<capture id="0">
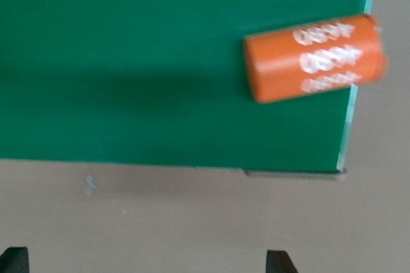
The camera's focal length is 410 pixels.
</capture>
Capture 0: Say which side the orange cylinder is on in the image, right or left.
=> right
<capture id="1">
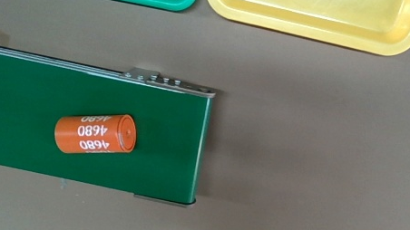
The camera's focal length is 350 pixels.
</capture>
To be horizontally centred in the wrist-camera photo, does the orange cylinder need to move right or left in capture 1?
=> right
